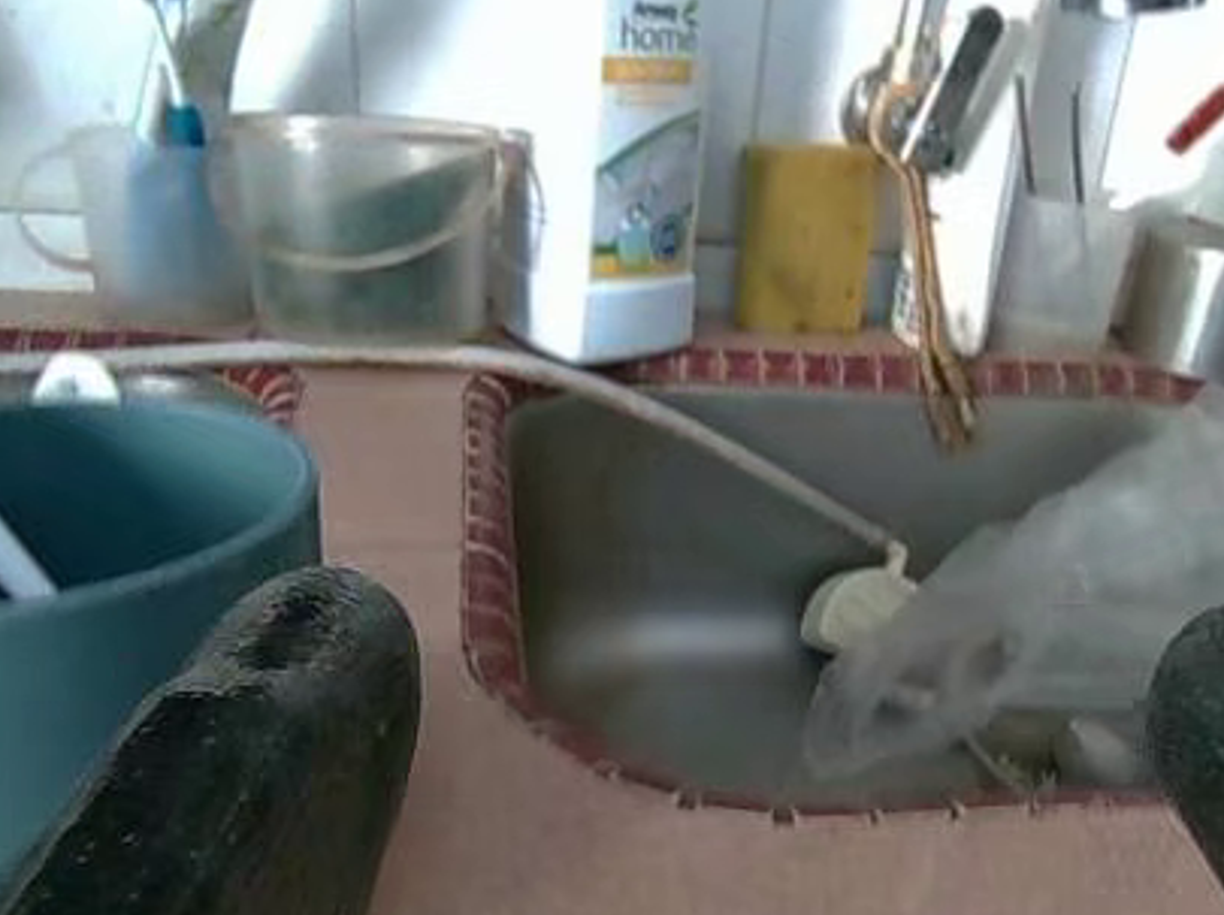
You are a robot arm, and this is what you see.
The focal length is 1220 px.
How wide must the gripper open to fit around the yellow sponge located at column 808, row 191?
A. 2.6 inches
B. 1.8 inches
A
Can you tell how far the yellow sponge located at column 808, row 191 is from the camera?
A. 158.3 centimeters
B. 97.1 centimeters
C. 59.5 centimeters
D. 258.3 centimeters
C
